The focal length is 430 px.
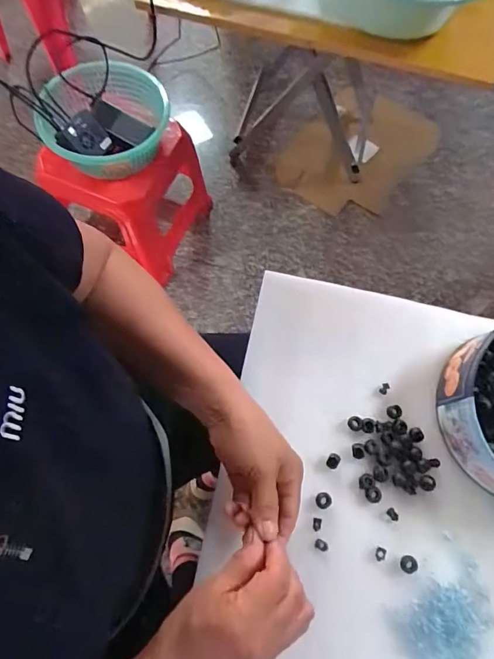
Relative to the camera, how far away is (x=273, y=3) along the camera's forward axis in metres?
0.742

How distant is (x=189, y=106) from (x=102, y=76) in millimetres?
662

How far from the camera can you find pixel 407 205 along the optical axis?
3.872 feet

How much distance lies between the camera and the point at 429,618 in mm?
393

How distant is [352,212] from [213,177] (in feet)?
1.326

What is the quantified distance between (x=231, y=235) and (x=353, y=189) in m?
0.385

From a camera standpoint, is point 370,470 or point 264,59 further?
point 264,59

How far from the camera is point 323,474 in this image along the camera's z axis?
444 mm

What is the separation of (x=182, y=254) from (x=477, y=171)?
83.9 cm

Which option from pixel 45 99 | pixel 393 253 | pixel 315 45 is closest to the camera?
pixel 315 45

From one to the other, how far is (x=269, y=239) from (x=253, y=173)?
0.218 meters

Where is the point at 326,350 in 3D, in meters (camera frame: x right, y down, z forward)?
(0.090, 0.024, 0.484)

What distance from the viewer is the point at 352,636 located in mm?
399

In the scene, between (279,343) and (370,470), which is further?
(279,343)

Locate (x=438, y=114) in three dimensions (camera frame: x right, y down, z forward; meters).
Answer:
(0.617, -0.693, 1.384)

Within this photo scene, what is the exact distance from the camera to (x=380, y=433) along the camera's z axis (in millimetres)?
453

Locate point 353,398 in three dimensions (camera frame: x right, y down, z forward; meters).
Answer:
(0.117, 0.076, 0.469)

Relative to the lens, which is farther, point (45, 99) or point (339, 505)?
point (45, 99)

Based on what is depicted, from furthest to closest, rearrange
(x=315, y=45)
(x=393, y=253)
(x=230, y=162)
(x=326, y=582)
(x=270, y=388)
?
(x=230, y=162) → (x=393, y=253) → (x=315, y=45) → (x=270, y=388) → (x=326, y=582)

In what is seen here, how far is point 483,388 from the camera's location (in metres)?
0.412

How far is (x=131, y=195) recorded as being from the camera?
848 mm

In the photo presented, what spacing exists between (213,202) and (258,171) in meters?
0.170

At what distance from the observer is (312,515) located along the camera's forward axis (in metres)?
0.429
